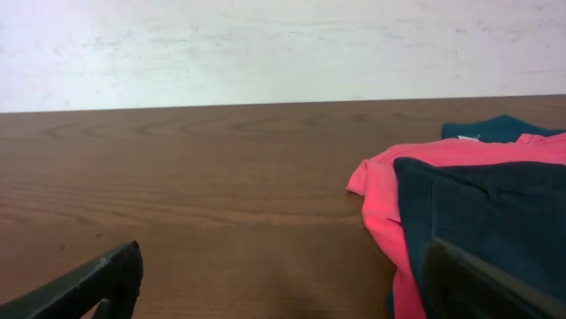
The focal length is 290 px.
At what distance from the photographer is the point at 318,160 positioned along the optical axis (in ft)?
1.404

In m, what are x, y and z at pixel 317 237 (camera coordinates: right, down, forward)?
(0.039, 0.086, 0.309)

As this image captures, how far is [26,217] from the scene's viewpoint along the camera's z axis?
36.6cm

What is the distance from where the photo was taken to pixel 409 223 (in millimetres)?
272

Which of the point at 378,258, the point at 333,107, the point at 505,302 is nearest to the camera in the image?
the point at 505,302

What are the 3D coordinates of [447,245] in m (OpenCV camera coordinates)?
(0.050, 0.026, 0.085)

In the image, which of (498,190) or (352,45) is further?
(352,45)

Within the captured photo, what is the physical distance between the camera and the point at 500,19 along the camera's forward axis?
48.8cm

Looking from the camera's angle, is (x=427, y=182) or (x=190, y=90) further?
(x=190, y=90)

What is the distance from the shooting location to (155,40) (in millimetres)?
557

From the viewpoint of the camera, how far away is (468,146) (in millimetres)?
386

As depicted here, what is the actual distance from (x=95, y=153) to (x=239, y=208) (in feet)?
1.011

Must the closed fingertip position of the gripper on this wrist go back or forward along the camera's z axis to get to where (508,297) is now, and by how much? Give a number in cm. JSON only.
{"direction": "back", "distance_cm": 3.3}

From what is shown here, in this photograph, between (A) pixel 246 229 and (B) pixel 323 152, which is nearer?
(A) pixel 246 229

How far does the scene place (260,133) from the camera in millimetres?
511

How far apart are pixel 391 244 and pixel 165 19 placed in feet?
1.760

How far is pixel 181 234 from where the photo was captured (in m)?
0.326

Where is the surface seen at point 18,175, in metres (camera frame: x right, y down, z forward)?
(-0.414, 0.028, 0.448)

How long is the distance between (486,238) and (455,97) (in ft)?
1.309

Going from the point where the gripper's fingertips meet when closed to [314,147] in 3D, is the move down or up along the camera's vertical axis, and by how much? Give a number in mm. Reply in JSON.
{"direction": "up", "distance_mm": 52}

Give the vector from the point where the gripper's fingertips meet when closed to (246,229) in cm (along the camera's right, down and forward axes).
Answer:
(-3.8, 4.6, 23.1)

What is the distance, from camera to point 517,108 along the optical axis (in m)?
0.515

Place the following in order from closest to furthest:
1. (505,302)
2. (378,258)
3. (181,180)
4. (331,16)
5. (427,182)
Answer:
(505,302) < (378,258) < (427,182) < (181,180) < (331,16)

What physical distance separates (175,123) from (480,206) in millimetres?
509

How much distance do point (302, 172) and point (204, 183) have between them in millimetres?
137

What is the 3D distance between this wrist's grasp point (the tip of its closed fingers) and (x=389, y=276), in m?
0.213

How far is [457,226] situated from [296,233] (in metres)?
0.158
